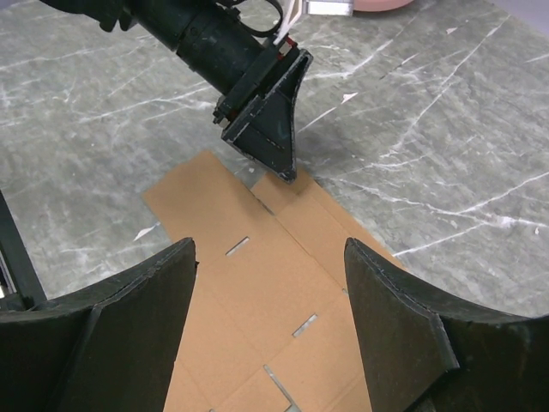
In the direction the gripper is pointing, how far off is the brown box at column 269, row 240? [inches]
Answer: roughly 4.7 inches
